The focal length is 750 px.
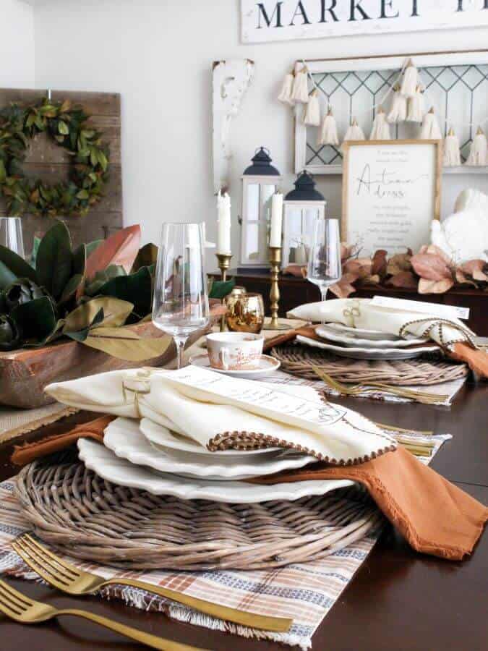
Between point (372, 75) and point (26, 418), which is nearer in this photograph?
point (26, 418)

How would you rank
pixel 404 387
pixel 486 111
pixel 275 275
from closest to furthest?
pixel 404 387 → pixel 275 275 → pixel 486 111

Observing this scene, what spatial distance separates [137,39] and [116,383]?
3.31 m

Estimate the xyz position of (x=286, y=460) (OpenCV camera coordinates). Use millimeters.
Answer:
(37, 117, 650)

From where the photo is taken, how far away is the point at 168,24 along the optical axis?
3641 mm

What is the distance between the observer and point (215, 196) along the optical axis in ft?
11.9

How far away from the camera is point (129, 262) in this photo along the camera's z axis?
50.9 inches

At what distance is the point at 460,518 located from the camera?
25.3 inches

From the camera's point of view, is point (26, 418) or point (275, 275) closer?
point (26, 418)

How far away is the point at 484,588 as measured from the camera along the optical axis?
552 mm

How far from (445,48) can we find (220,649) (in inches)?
122

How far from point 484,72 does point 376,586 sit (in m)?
2.94

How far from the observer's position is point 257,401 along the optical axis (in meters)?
0.69

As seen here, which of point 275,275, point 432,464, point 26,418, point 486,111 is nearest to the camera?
point 432,464

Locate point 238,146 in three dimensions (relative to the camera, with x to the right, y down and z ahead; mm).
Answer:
(-27, -847, 3543)

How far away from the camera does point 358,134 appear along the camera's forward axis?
10.6ft

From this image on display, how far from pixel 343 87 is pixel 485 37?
23.9 inches

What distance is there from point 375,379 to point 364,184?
6.64ft

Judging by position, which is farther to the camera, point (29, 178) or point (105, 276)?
point (29, 178)

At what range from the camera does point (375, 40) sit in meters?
3.22

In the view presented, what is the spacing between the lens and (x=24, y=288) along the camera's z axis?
1083 mm

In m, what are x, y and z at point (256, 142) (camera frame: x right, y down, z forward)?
(0.06, -0.86, 3.51)

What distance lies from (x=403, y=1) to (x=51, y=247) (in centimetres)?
257
